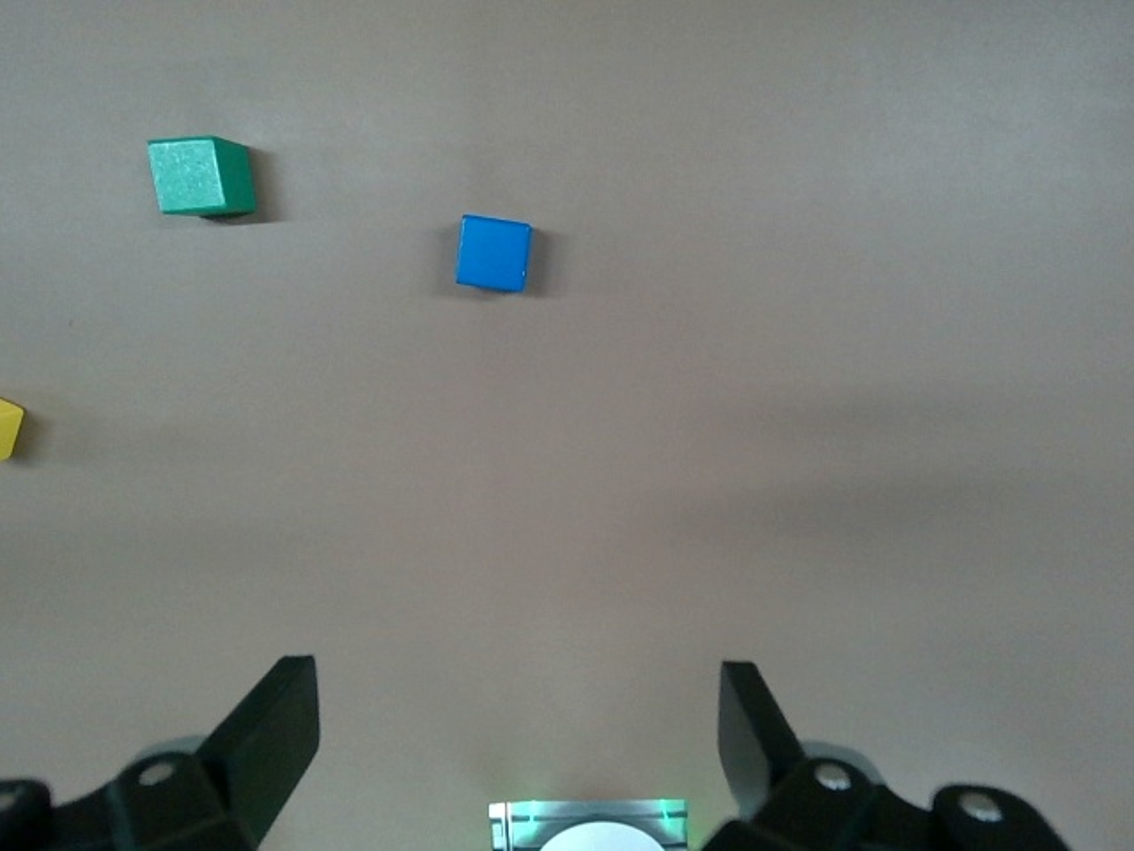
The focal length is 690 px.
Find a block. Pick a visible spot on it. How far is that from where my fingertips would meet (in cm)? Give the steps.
Where the fingertips would meet: pixel (526, 678), depth ≈ 16.4 cm
Block: pixel (202, 172), depth ≈ 48.7 cm
Ahead = object depth - fingertip depth = 48.7 - 16.4 = 32.3 cm
Right of the fingertips ≈ -25.3 cm
Down from the fingertips ≈ -24.3 cm
Distance = √(ahead² + right² + down²) = √(32.3² + (-25.3)² + (-24.3)²) = 47.7 cm
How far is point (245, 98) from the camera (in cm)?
51.9
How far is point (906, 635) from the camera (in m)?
0.633
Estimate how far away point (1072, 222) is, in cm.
54.3
